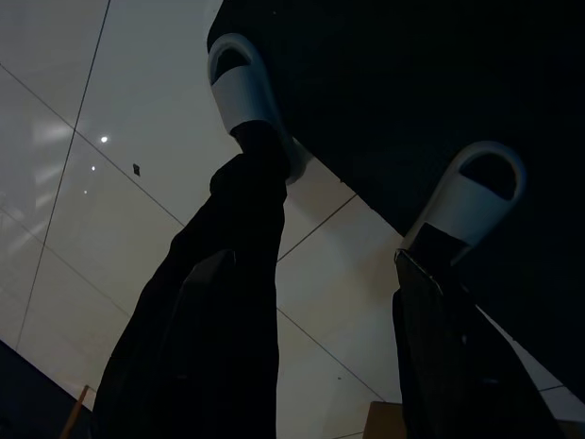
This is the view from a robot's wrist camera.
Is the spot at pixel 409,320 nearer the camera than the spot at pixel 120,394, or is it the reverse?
The spot at pixel 120,394
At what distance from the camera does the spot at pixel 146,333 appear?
Around 7.4 cm
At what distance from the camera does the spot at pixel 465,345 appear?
Around 7.1 cm
